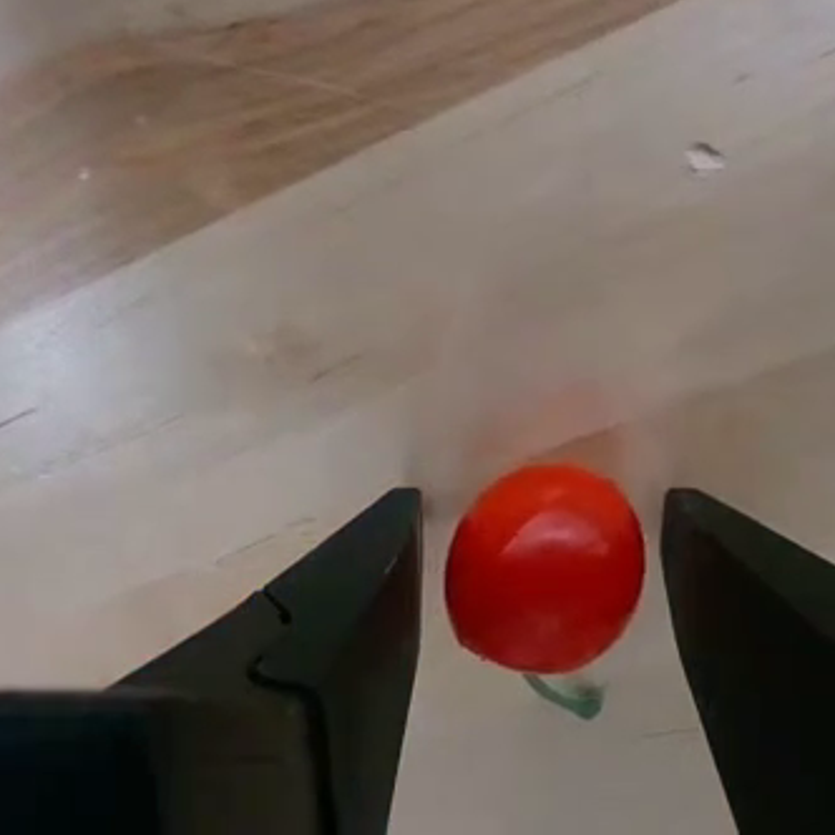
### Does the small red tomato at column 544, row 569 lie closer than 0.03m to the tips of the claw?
yep

